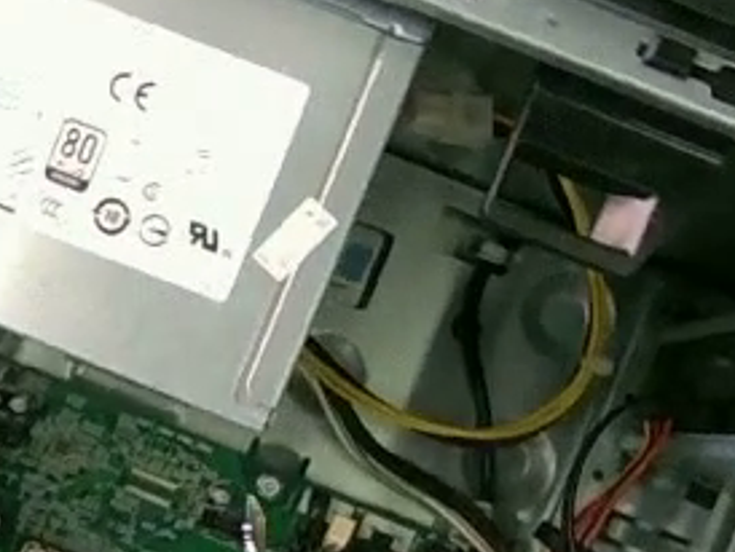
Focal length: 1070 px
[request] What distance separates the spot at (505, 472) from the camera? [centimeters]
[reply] Approximately 34.9 centimeters.
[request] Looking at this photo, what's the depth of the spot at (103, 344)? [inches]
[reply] Approximately 7.4 inches.
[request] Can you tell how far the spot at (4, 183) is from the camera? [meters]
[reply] Approximately 0.190 meters.
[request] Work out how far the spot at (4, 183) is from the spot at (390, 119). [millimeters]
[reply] Approximately 71 millimeters.
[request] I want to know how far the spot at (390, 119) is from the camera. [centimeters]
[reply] Approximately 20.2 centimeters.
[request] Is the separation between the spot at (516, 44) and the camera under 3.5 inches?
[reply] No.
